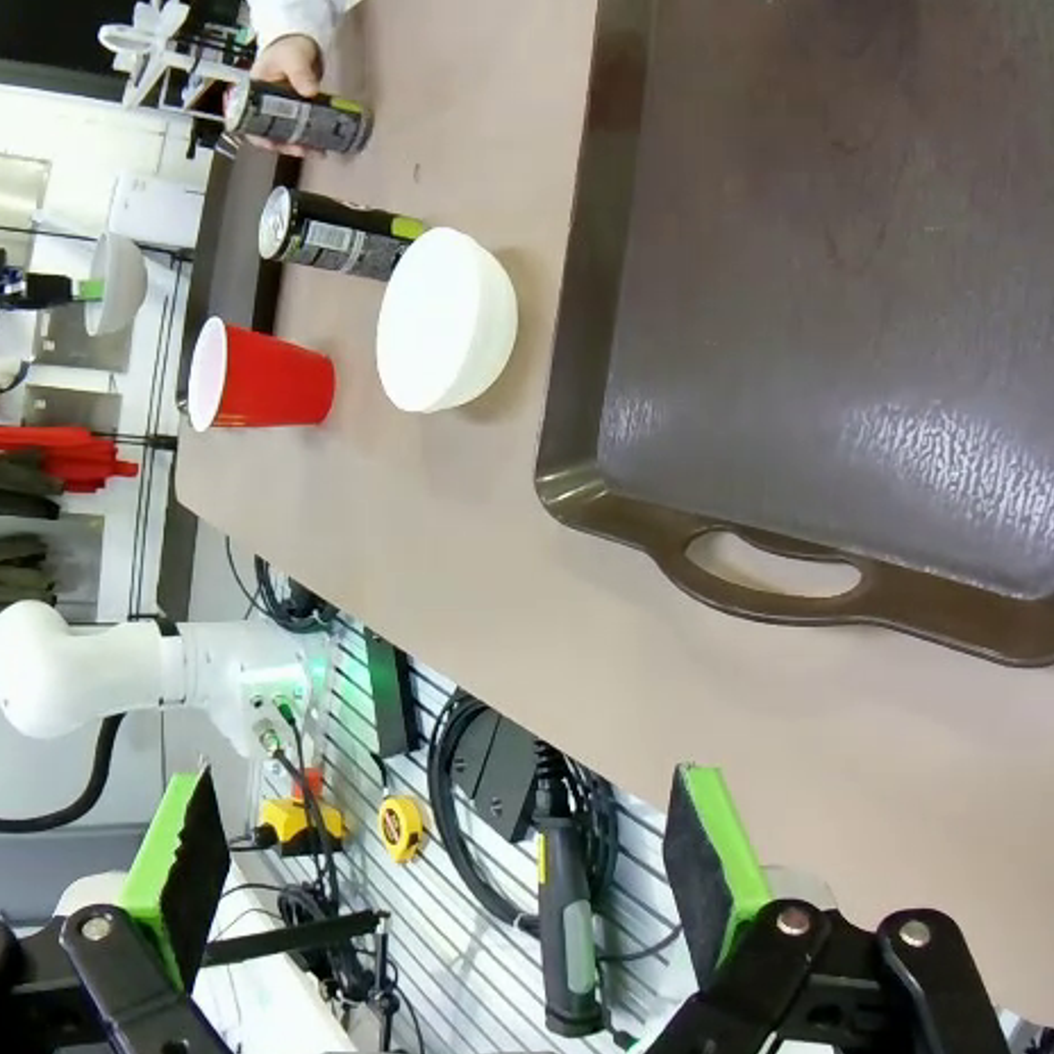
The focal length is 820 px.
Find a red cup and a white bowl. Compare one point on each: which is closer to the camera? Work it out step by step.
Red cup: pixel (253, 378), depth ≈ 65.0 cm
White bowl: pixel (450, 303), depth ≈ 45.8 cm
Comparison: 45.8 < 65.0
Closer: white bowl
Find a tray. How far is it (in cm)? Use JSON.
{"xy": [848, 332], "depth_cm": 29.2}
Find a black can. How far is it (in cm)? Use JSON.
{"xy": [314, 230], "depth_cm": 52.7}
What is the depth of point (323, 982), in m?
0.978
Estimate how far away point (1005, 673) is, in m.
0.236
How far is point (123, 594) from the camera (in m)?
4.306
